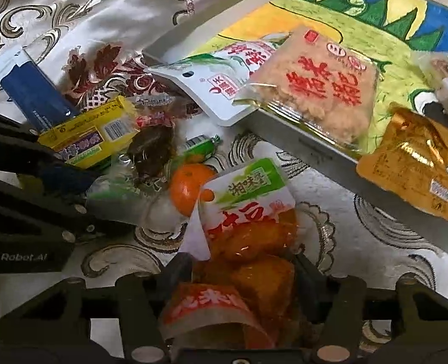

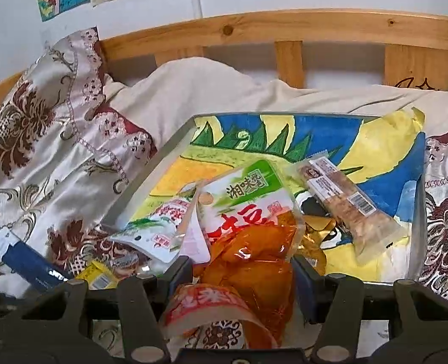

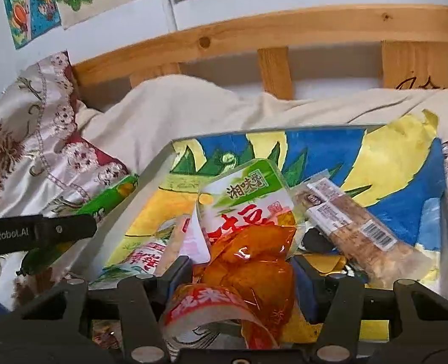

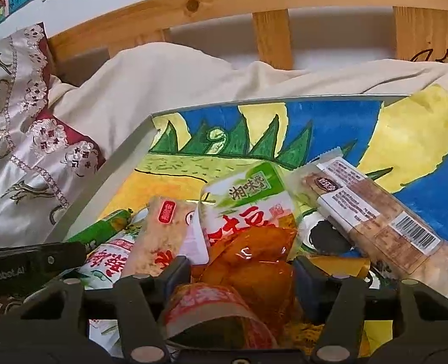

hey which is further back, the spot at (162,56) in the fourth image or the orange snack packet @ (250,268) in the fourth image spot at (162,56) in the fourth image
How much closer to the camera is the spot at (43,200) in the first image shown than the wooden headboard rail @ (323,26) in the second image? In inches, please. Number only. 12.8
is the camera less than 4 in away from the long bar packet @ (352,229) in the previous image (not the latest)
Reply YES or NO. NO
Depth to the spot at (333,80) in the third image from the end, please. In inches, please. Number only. 20.6
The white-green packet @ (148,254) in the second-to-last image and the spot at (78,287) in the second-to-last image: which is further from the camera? white-green packet @ (148,254) in the second-to-last image
